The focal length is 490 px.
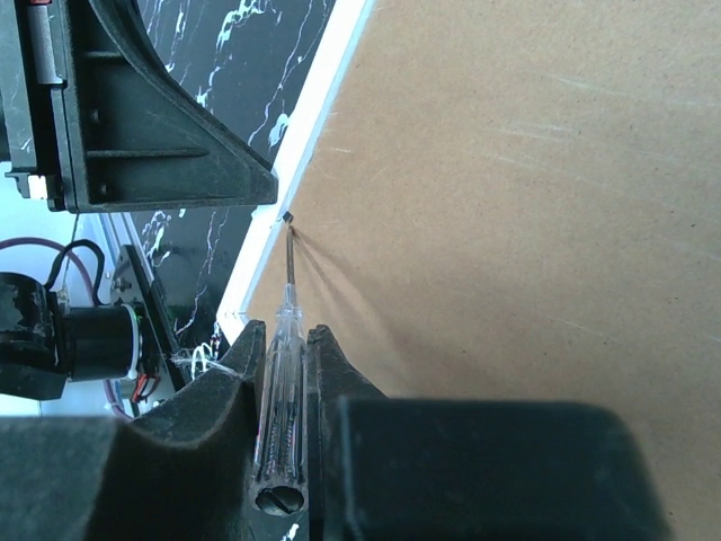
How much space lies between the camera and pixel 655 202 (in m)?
0.115

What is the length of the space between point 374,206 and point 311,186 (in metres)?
0.041

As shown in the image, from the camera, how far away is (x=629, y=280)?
0.118m

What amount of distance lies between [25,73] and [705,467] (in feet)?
0.774

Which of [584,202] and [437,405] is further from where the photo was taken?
[584,202]

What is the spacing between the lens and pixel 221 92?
32.0 cm

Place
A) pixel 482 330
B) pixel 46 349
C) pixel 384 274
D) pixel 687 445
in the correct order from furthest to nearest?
pixel 46 349
pixel 384 274
pixel 482 330
pixel 687 445

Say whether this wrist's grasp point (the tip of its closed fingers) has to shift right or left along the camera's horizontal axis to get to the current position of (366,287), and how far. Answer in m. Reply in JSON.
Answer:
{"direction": "right", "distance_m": 0.024}

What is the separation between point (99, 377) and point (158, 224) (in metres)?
0.134

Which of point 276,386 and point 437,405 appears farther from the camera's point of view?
point 276,386

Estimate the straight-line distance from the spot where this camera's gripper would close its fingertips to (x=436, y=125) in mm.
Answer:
81

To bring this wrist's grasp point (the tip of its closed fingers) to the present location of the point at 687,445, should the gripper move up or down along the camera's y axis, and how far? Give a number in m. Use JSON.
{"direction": "down", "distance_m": 0.018}

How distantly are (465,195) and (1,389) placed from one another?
34.4 centimetres

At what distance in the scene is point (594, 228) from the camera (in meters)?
0.124

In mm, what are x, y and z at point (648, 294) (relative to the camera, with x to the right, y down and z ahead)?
(64, 5, 115)

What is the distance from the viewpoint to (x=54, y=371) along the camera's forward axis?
333mm

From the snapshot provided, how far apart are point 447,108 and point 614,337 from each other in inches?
3.26

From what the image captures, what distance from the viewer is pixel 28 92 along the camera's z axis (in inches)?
6.80

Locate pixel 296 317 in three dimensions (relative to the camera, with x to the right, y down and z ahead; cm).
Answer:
(-2.0, 1.5, 15.4)

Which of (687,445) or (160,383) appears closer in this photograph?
(687,445)

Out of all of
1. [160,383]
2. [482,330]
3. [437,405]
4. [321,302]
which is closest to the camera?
[437,405]

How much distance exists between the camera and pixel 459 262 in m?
0.153

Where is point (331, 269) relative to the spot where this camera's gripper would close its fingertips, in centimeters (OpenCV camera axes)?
(1.0, -1.9, 5.0)

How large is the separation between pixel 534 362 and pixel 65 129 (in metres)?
0.185

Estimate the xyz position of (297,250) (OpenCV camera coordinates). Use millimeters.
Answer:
(-28, -9, 214)

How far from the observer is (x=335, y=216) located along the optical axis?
197 mm

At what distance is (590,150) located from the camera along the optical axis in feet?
0.410
